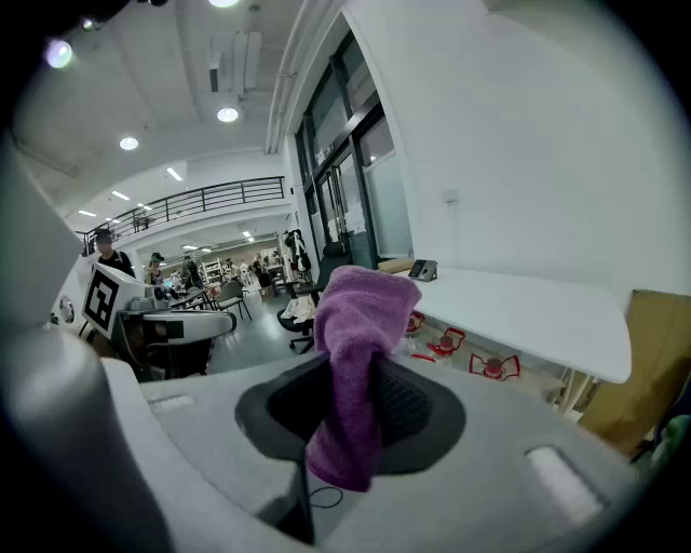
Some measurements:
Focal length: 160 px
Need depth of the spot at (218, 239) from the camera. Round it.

4.6 m

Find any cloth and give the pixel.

(353, 367)

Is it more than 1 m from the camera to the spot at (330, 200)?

yes

